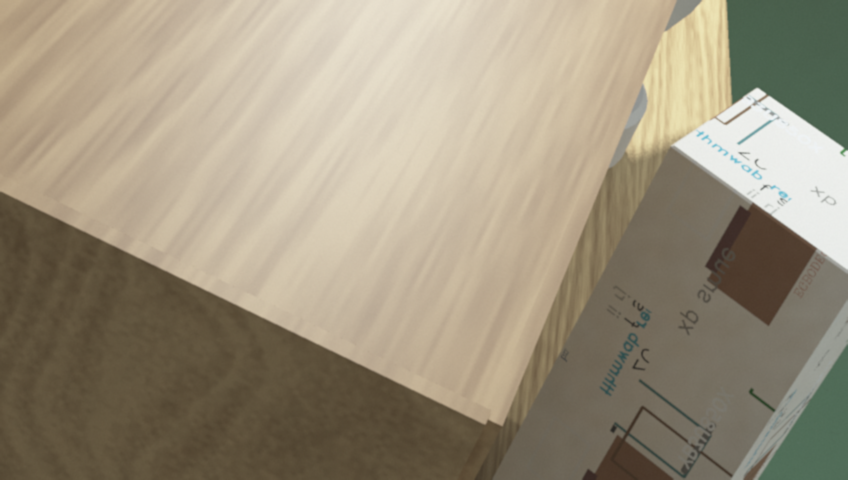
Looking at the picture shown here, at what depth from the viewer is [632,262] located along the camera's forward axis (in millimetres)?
654

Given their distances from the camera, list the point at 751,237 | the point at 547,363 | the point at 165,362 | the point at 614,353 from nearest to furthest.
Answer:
the point at 165,362 < the point at 751,237 < the point at 614,353 < the point at 547,363

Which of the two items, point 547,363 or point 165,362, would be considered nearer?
point 165,362

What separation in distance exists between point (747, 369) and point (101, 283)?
0.290 meters

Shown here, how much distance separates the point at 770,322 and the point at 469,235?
0.204 m

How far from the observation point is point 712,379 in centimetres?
65.2

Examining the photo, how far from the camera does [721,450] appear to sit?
0.661m

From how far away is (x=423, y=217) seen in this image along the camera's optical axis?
1.495 ft

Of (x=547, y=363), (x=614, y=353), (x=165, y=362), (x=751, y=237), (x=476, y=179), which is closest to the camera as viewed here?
(x=165, y=362)

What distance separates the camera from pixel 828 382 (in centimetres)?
216.7

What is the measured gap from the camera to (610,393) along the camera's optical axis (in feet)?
2.232

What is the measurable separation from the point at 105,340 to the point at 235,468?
0.042 metres

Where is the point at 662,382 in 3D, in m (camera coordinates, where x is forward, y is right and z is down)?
(0.665, 0.083, 0.050)

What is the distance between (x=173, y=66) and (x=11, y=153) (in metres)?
0.059

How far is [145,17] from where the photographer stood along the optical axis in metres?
0.479

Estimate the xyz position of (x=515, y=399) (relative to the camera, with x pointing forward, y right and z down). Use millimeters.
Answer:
(805, 39, 67)

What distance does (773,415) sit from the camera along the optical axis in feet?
2.120

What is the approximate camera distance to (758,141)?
648mm

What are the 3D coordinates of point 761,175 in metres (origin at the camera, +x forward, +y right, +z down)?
(0.632, 0.112, -0.021)

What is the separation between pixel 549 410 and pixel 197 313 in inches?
12.00

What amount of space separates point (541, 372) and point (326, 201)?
0.389 m
